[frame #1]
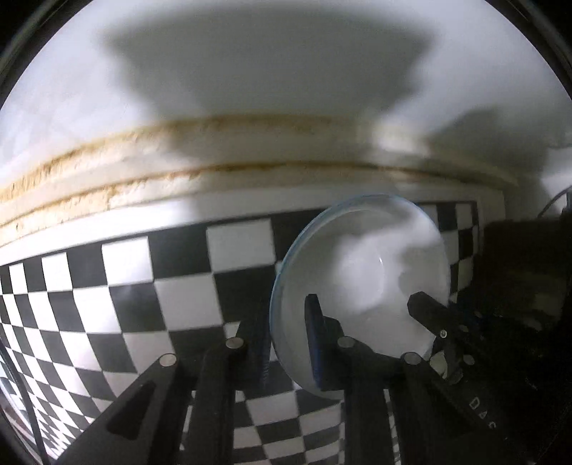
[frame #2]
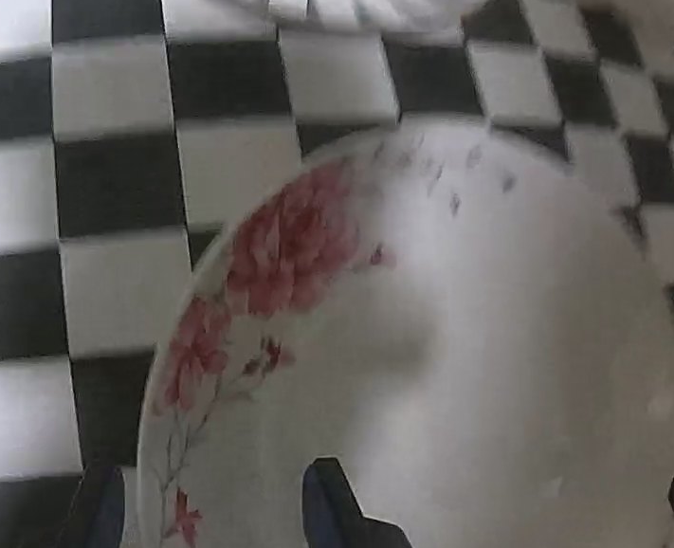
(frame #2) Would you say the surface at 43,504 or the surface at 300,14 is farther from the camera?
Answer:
surface at 300,14
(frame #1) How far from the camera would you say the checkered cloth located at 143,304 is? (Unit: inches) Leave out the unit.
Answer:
5.4
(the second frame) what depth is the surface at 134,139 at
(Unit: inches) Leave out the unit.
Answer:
8.0
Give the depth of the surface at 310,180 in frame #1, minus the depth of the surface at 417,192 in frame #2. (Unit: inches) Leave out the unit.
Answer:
-1.1
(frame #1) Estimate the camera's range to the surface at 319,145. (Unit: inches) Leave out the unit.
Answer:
6.6
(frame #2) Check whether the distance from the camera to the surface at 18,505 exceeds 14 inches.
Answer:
No.
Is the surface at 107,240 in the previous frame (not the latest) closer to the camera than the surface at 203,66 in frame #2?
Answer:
Yes.
